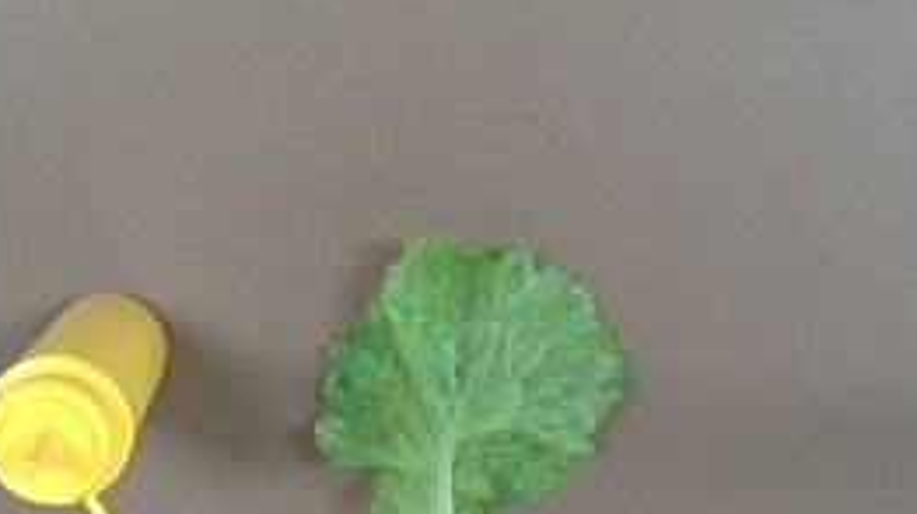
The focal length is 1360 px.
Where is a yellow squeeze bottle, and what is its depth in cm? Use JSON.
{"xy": [68, 407], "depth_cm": 40.7}
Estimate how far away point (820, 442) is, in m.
0.566
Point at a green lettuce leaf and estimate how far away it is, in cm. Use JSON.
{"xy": [477, 382], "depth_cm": 54.0}
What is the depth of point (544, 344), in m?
0.545
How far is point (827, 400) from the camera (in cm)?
56.2
